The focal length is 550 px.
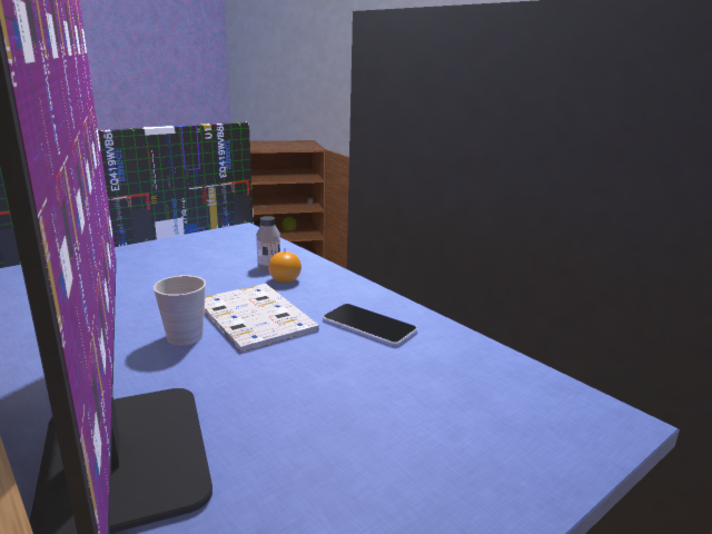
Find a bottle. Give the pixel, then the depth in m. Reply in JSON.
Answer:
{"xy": [267, 243], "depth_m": 1.128}

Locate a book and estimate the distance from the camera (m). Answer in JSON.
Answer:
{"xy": [257, 317], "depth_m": 0.930}

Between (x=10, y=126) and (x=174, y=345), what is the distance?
678 mm

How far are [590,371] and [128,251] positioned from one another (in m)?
1.057

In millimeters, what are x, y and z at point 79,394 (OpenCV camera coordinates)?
(-153, 70, 302)

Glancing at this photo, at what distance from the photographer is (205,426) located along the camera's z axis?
2.212 feet

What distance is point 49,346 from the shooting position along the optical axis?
0.255 m

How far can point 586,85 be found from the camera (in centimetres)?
105.3

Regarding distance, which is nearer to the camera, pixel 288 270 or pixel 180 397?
pixel 180 397

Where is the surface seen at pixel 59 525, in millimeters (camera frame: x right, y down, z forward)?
(-281, 245, 517)

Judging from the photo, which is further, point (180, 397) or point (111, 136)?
point (111, 136)

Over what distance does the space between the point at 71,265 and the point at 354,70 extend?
4.453 ft

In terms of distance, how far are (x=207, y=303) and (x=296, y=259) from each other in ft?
0.649

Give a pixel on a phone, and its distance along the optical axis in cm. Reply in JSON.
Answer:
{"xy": [371, 324], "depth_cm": 92.4}

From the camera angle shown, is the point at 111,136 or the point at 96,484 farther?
the point at 111,136

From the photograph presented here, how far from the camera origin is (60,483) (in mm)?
567

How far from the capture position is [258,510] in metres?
0.554

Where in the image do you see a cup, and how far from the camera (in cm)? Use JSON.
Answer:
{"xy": [181, 308], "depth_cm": 82.5}

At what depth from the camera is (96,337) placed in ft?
1.376

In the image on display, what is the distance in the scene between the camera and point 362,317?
3.106ft

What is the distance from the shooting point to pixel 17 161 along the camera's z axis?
0.736 feet
